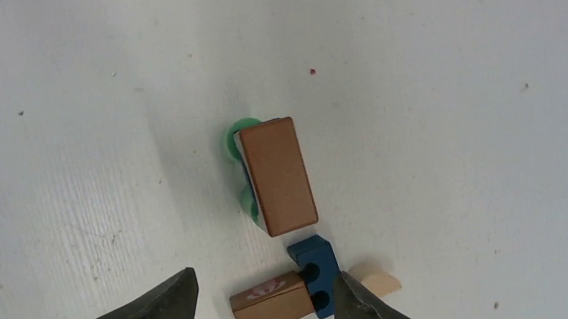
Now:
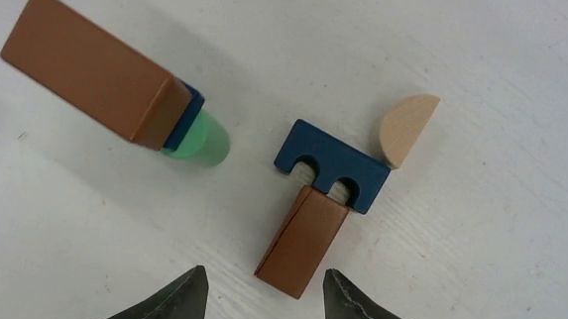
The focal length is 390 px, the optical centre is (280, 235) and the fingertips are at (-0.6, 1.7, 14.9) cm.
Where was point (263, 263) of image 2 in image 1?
[244, 306]
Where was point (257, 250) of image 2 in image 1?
[237, 286]
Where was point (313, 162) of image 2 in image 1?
[312, 265]
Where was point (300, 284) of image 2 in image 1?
out of view
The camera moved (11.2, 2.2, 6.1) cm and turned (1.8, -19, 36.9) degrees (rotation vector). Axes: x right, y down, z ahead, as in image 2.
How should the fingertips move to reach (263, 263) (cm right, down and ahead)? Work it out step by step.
Match in image 1: (244, 306)
Lens distortion: small
Without the rotation = (244, 306) rotated by (-1.8, 19, -36.9) degrees = (424, 287)
Parallax in x = 424 - 263 = 161 px
Pixels from centre = 424 - 280 = 144 px
Depth = (focal length * move right - pixels from centre * move ahead) / parallax = (390 * 11.2 - 144 * 6.1) / 161 = (4368 - 878.4) / 161 = 3489.6 / 161 = 21.7 cm
Right of the camera = (x - centre x) * depth / focal length = (263 - 280) * 21.7 / 390 = -0.9 cm
Down from the camera = (y - centre y) * depth / focal length = (263 - 235) * 21.7 / 390 = 1.6 cm
From the fingertips = (right, down, depth) - fingertips = (-0.9, 1.6, 21.7) - (-0.6, 1.7, 14.9) = (-0.3, -0.1, 6.8) cm
If I closed now, would that point be between the fingertips? no
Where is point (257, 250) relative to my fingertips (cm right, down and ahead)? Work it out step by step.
Match in image 1: (237, 286)
Lens distortion: small
Without the rotation = (237, 286) rotated by (-1.8, 19, -36.9) degrees = (404, 274)
Parallax in x = 404 - 257 = 147 px
Pixels from centre = 404 - 280 = 124 px
Depth = (focal length * move right - pixels from centre * move ahead) / parallax = (390 * 11.2 - 124 * 6.1) / 147 = (4368 - 756.4) / 147 = 3611.6 / 147 = 24.6 cm
Right of the camera = (x - centre x) * depth / focal length = (257 - 280) * 24.6 / 390 = -1.5 cm
Down from the camera = (y - centre y) * depth / focal length = (250 - 235) * 24.6 / 390 = 0.9 cm
From the fingertips = (right, down, depth) - fingertips = (-1.5, 0.9, 24.6) - (-0.6, 1.7, 14.9) = (-0.9, -0.8, 9.7) cm
If I closed now, would that point be between the fingertips? no
